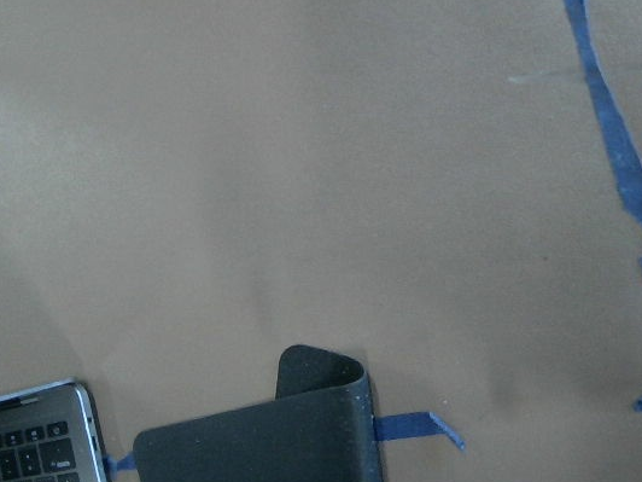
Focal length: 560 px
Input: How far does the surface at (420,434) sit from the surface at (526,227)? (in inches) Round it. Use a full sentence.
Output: Between the surface at (526,227) and the surface at (420,434), the distance is 4 in.
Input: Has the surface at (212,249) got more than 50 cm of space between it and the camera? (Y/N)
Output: N
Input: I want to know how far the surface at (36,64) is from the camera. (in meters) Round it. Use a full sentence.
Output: The z-distance from the camera to the surface at (36,64) is 0.32 m.
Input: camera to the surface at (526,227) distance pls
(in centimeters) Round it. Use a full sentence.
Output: The camera is separated from the surface at (526,227) by 20 cm.
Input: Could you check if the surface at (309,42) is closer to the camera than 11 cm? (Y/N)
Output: N
